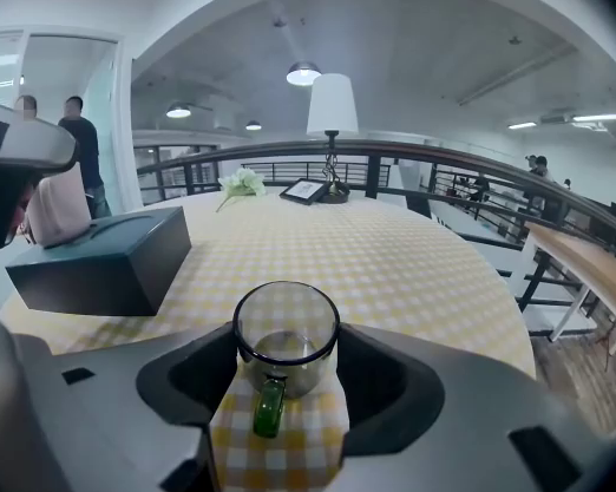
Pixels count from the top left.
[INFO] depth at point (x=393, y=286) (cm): 18.8
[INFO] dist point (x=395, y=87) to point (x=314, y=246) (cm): 536.0
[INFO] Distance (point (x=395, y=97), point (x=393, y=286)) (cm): 546.8
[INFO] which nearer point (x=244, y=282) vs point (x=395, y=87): point (x=244, y=282)
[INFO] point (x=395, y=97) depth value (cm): 348.3
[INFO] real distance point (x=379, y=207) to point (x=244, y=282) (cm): 47.3
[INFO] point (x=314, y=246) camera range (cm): 26.9
